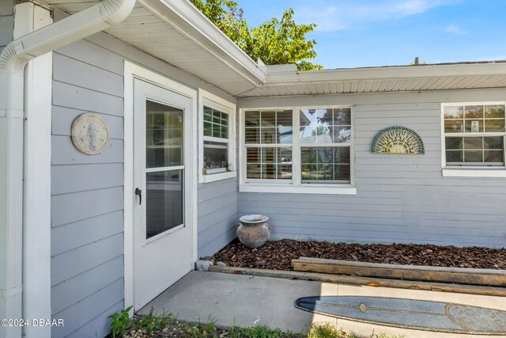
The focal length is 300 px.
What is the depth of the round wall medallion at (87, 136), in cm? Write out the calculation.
Edge pixels: (90, 112), (90, 155)
True size ≈ 30.8 cm
Size in pixels = 155 - 112 = 43 px
Distance = focal length · true size / size in pixels = 300 · 30.8 / 43 = 214.9 cm
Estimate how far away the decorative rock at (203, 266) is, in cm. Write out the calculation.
Edge pixels: (195, 263), (213, 265)
True size ≈ 22.4 cm
Size in pixels = √((213 - 195)² + (265 - 263)²) = 18 px
Distance = focal length · true size / size in pixels = 300 · 22.4 / 18 = 373.3 cm
